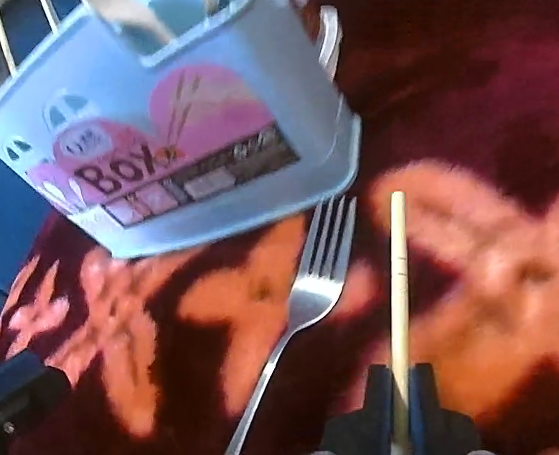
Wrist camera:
Input: Range to the spot at (88, 116)?
Output: 7.4 inches
Input: Range to the spot at (168, 279)?
Output: 9.5 inches
Input: Range to the spot at (353, 134)?
Output: 9.0 inches
